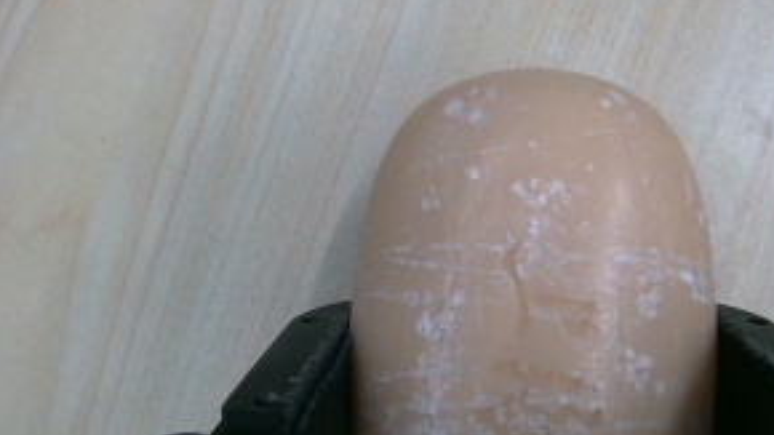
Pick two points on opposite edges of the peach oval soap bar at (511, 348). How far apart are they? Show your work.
Real size ≈ 5.1 cm
Edge pixels: (353, 348), (713, 348)
Apparent size = 713 - 353 = 360 px
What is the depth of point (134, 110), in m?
0.123
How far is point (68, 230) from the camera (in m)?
0.121
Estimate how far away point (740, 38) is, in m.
0.124
